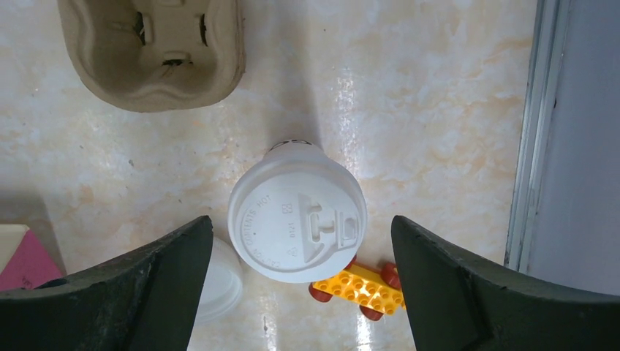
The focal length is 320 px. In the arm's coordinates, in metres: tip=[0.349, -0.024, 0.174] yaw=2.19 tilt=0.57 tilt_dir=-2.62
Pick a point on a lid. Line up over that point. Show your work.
Lid: pixel (297, 205)
Where the gripper would land: (298, 193)
Offset right in the picture ≈ -0.001 m
Offset up in the picture ≈ -0.008 m
Picture right, in the arm's axes = (cos(yaw), sin(yaw)) = (cos(2.19), sin(2.19)) = (-0.580, 0.814)
Picture up, in the arm's axes = (-sin(yaw), cos(yaw)) = (-0.814, -0.580)
Move = offset right * picture right + offset up * picture up = -0.001 * (-0.580, 0.814) + (-0.008) * (-0.814, -0.580) = (0.007, 0.004) m
Target = tip + move = (0.349, -0.024) + (0.007, 0.004) = (0.356, -0.020) m
Length of the move = sqrt(0.007^2 + 0.004^2) = 0.008 m
Lined up already (within 0.02 m)? 0.008 < 0.02, so yes
